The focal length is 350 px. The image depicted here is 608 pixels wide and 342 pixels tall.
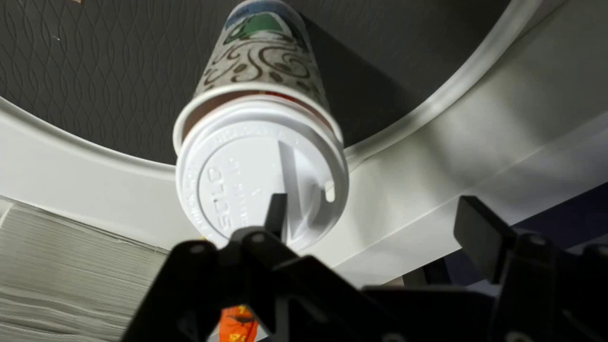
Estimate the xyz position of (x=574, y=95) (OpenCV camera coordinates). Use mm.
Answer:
(184, -53, 240)

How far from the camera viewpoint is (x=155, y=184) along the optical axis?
409 mm

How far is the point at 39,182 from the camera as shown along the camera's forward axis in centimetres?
39.6

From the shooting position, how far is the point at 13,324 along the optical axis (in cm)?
38.7

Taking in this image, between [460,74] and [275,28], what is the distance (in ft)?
0.553

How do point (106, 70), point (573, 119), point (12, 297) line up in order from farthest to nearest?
1. point (12, 297)
2. point (106, 70)
3. point (573, 119)

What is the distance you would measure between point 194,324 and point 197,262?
0.066ft

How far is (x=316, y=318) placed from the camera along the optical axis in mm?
82

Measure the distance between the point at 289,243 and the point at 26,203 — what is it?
1.376ft

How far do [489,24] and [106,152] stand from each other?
1.137 ft

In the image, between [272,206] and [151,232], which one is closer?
[272,206]

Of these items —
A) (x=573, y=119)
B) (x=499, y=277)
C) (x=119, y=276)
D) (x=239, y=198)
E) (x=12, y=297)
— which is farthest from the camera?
(x=119, y=276)

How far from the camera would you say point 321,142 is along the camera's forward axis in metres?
0.167

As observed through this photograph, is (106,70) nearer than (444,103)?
Yes

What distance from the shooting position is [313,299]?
0.083 metres

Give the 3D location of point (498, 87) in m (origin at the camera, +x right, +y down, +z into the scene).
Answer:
(0.156, -0.069, 0.284)

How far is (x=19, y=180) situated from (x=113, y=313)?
206 mm

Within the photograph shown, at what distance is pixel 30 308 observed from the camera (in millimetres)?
402

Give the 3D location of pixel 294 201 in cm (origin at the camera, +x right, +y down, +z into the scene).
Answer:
(-0.6, 1.5, 17.8)

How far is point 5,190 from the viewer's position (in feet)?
1.342

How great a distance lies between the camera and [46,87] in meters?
0.279

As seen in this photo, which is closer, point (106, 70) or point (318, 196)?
point (318, 196)

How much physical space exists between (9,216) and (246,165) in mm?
422
